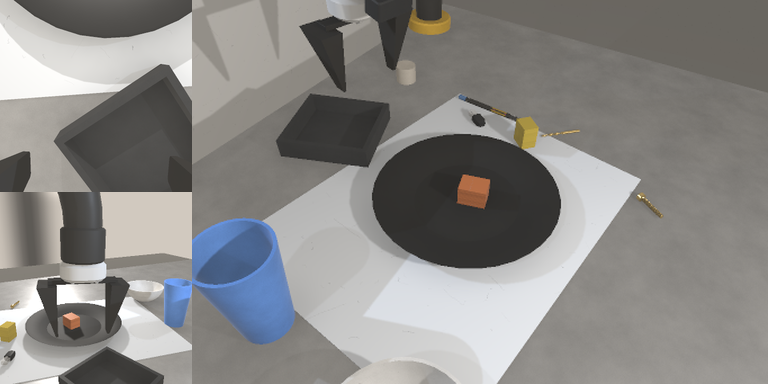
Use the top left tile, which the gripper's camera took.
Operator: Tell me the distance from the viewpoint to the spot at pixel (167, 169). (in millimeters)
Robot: 211
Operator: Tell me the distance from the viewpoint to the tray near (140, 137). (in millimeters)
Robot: 206
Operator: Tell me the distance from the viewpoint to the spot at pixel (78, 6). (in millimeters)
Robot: 176
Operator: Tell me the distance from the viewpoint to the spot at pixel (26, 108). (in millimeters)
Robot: 211
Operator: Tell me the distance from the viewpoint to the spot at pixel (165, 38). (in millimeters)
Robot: 190
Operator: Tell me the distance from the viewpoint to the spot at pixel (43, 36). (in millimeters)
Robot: 195
